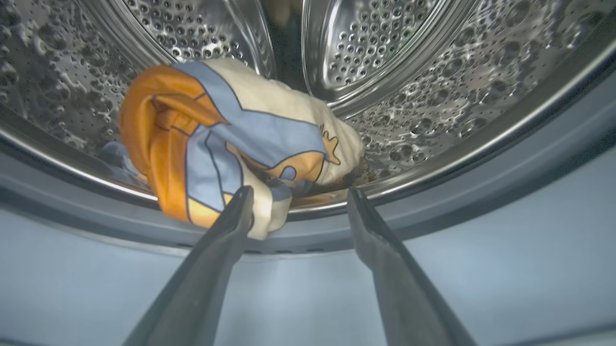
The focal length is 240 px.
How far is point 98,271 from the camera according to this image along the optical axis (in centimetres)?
11.9

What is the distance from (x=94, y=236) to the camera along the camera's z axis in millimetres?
131

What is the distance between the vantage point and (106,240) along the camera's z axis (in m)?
0.13

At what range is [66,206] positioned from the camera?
0.430ft

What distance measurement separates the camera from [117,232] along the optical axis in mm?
140

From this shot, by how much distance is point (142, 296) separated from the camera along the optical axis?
119 millimetres

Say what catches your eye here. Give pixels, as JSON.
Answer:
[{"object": "grey seal", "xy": [481, 182]}, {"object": "clothes", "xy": [217, 129]}]

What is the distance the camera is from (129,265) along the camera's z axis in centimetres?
12.9
